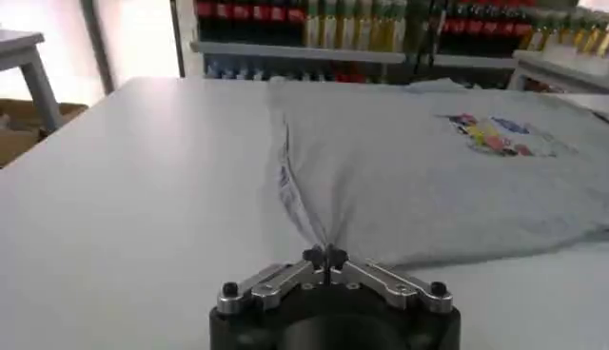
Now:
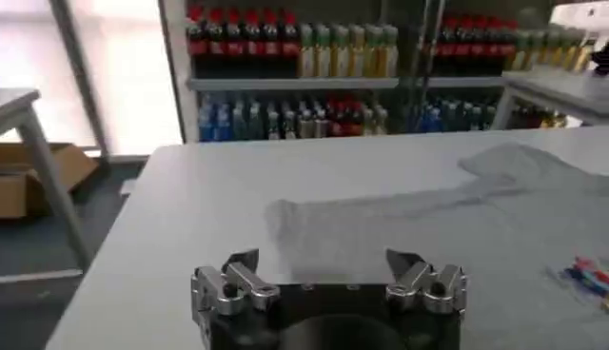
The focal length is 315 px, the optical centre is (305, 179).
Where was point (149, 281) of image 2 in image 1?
[86, 164]
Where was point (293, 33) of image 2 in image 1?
[299, 2]
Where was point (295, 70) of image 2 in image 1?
[300, 39]
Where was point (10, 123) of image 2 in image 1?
[12, 60]
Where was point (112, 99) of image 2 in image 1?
[125, 64]
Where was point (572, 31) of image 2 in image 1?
[598, 14]
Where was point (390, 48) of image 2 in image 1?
[398, 21]
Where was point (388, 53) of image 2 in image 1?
[395, 27]
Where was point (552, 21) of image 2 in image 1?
[579, 4]
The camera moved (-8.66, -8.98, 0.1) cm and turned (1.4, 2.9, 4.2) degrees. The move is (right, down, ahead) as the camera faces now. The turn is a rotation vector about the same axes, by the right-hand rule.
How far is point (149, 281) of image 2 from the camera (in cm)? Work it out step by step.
In image 1: (86, 164)
Lens distortion: small
Corrected for the turn = (86, 164) rotated by (-1.4, -2.9, -4.2) degrees = (61, 189)
Shift in y = 189 - 281 = -92 px
Pixels from centre = 189 - 179 = 10 px
Depth = (focal length · move down - pixels from centre · move ahead) / shift = (315 · (-8.98) - 10 · 0.1) / (-92) = (-2828.7 - 1) / (-92) = -2829.7 / (-92) = 30.8 cm
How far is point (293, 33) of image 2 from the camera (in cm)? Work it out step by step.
In image 1: (299, 2)
Lens distortion: small
Corrected for the turn = (299, 2) rotated by (-1.4, -2.9, -4.2) degrees = (271, 13)
Shift in x = 271 - 293 = -22 px
Pixels from centre = 271 - 305 = -34 px
Depth = (focal length · move right - pixels from centre · move ahead) / shift = (315 · (-8.66) - (-34) · 0.1) / (-22) = (-2727.9 - (-3.4)) / (-22) = -2724.5 / (-22) = 123.8 cm
